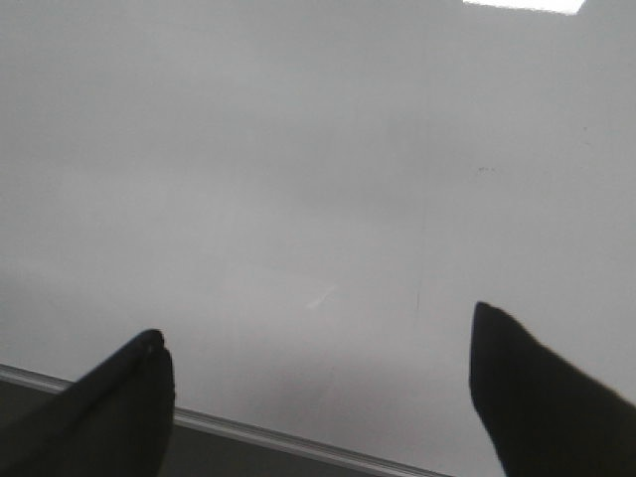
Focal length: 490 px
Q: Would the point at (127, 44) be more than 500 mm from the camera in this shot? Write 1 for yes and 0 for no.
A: 0
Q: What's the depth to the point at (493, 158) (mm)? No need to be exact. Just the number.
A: 272
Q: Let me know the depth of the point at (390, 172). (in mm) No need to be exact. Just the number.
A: 287
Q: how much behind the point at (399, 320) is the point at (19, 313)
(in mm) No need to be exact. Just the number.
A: 64
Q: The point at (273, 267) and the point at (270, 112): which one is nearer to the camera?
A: point at (270, 112)
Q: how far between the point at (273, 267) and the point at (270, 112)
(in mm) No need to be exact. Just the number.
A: 107
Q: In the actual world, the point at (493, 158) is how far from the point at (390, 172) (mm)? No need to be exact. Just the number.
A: 57
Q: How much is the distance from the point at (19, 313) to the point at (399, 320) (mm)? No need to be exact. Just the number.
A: 304
